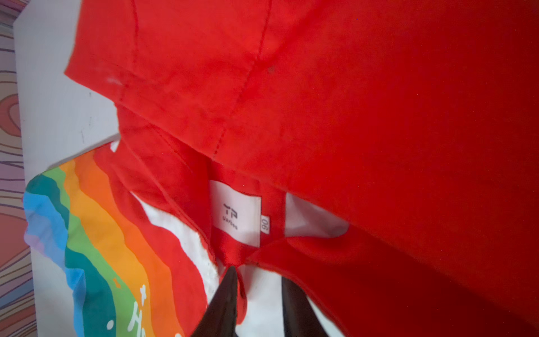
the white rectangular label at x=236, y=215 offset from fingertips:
Left 1 inch; up 0 inches; forward 1 inch
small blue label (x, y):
Small blue label not found
